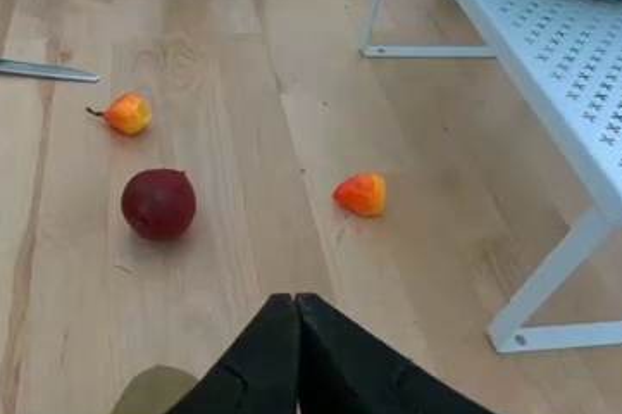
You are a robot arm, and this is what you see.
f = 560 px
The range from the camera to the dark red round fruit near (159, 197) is 34 cm.
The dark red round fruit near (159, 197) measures 5 cm across.
